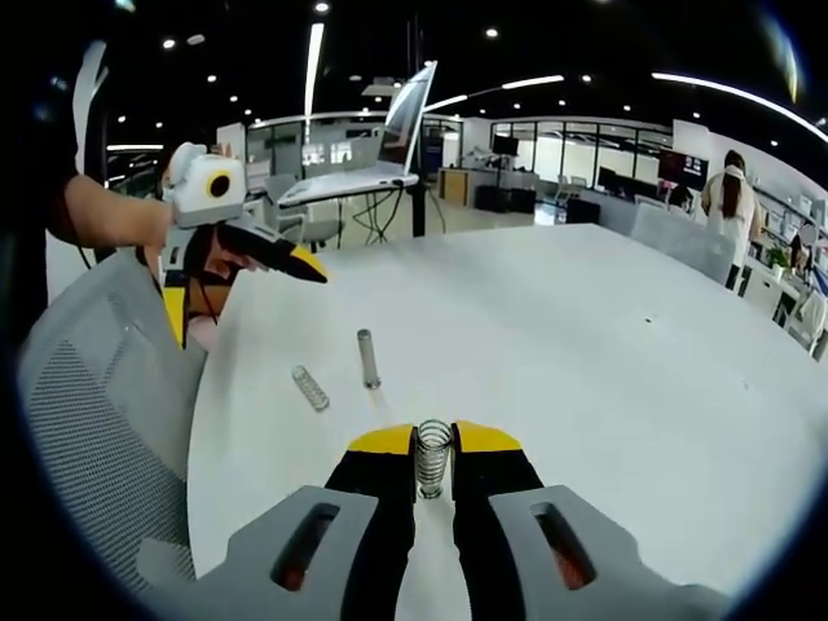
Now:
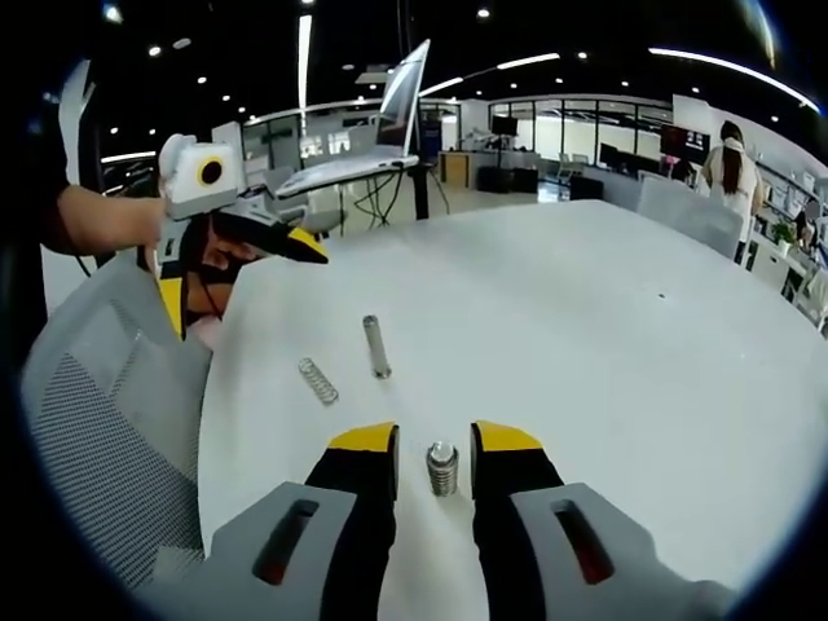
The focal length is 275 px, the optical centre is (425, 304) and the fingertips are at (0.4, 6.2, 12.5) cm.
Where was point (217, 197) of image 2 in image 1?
[224, 209]
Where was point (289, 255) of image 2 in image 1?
[289, 272]
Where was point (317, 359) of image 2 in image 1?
[310, 367]
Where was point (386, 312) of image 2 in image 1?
[378, 326]
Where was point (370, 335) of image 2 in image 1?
[363, 348]
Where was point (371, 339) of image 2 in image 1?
[364, 352]
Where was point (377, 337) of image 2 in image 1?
[369, 350]
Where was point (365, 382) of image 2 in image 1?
[356, 391]
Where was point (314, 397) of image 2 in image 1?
[306, 403]
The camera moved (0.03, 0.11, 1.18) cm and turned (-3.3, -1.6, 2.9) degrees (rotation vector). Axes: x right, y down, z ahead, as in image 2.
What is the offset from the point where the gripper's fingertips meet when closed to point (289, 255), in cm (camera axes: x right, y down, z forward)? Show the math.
Same point in image 1: (289, 272)
Lens distortion: small
Without the rotation = (289, 272) rotated by (3.3, 1.6, -2.9) degrees = (296, 263)
Shift in y = 263 - 255 = 8 px, too small to triangulate
Estimated depth: about 24.3 cm
Right of the camera: about -13.4 cm
Down from the camera: about -4.8 cm
Offset = (right, down, depth) - fingertips = (-13.4, -4.8, 24.3) - (0.4, 6.2, 12.5) = (-13.8, -11.0, 11.8) cm
Between the fingers? no
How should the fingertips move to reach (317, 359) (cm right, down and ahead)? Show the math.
Same point in image 1: (310, 367)
Lens distortion: small
Without the rotation = (310, 367) rotated by (3.3, 1.6, -2.9) degrees = (323, 355)
Shift in x = 323 - 317 = 6 px, too small to triangulate
Estimated depth: about 25.2 cm
Right of the camera: about -10.7 cm
Down from the camera: about 5.4 cm
Offset = (right, down, depth) - fingertips = (-10.7, 5.4, 25.2) - (0.4, 6.2, 12.5) = (-11.1, -0.8, 12.7) cm
Between the fingers? no
